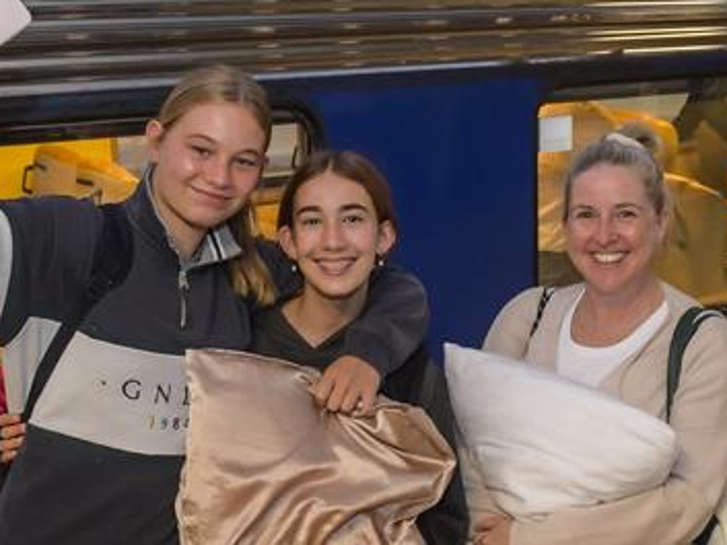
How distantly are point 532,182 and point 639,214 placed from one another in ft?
3.58

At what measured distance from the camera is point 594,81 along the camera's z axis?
3394mm

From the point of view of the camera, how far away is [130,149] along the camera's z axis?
2924 mm

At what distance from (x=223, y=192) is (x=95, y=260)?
0.20 m

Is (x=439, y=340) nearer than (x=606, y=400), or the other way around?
(x=606, y=400)

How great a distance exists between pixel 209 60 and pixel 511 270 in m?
0.96

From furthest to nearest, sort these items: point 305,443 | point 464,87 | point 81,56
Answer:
point 464,87
point 81,56
point 305,443

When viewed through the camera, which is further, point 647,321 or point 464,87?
point 464,87

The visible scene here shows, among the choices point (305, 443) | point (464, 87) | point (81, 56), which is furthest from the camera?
point (464, 87)

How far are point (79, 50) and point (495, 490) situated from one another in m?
1.10

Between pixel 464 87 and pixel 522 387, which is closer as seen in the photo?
pixel 522 387

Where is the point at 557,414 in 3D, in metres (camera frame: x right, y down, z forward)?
(0.30, 0.22, 2.19)

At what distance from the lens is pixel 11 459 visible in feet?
7.13

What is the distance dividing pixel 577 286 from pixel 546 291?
0.22 feet

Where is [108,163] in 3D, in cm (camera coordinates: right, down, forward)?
(-53, -23, 305)

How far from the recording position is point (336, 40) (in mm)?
2952

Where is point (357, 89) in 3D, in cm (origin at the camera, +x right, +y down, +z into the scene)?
(-1, -38, 300)

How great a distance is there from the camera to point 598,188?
230 centimetres

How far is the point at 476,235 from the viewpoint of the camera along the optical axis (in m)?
3.28

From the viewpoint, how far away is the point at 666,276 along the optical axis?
402 cm

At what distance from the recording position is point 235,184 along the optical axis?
6.85 feet

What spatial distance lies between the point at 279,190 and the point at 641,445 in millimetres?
1384

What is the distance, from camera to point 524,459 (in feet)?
7.35
